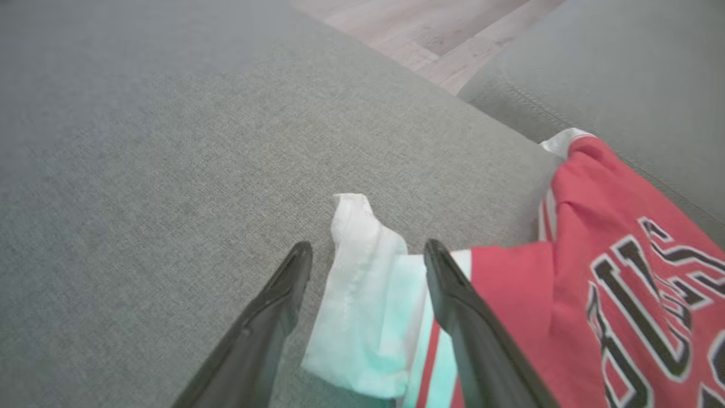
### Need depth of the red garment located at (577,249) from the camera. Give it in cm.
15.3 centimeters.

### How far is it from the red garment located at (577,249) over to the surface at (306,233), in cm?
15.2 centimeters.

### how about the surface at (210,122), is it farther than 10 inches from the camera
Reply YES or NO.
NO.

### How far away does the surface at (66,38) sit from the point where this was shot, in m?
0.232 meters.

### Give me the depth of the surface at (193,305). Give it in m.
0.136 meters.

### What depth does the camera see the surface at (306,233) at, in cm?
16.0 centimeters.

